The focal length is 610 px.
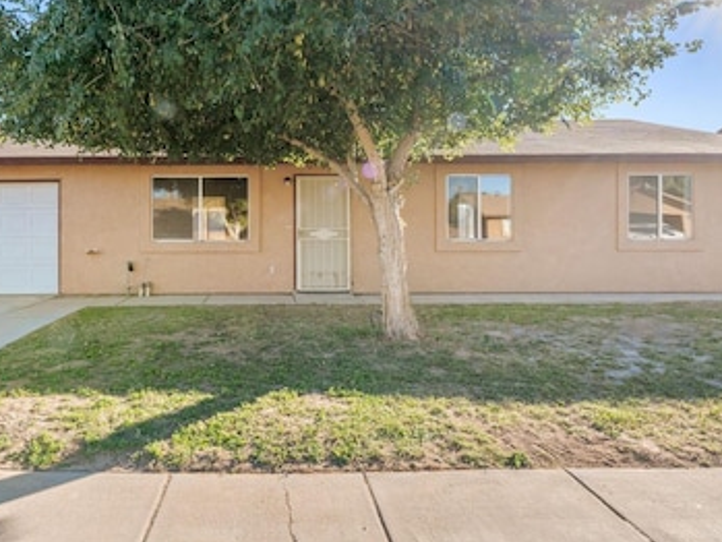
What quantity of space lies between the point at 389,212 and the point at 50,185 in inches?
309

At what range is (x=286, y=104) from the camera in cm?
613

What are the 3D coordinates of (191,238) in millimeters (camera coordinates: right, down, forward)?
(-3459, -650, 11964)

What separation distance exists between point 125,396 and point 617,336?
20.0ft

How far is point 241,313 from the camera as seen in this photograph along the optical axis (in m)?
9.53

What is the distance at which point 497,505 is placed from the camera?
380cm

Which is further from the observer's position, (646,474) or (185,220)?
(185,220)

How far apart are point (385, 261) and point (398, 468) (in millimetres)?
3752

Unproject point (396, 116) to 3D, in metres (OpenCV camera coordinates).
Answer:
(0.36, -1.70, 6.71)

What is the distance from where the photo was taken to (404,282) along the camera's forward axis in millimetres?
7759

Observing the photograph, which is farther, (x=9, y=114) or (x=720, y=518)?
(x=9, y=114)

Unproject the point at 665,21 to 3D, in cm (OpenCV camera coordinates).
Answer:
(336, -282, 729)

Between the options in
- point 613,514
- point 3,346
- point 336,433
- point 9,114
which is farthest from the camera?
point 3,346

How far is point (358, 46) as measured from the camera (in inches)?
209

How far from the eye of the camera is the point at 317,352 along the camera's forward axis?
7.04 meters

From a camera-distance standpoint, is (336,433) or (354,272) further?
(354,272)

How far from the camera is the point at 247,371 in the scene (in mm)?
6215

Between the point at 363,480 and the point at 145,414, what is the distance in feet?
6.40

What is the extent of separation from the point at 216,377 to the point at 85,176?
7.53 m

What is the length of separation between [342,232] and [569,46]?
23.5ft

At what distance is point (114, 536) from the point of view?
3.16m

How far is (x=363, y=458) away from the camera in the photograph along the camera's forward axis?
14.2ft

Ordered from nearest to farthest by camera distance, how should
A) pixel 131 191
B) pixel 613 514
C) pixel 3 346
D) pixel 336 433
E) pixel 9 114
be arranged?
1. pixel 613 514
2. pixel 336 433
3. pixel 9 114
4. pixel 3 346
5. pixel 131 191
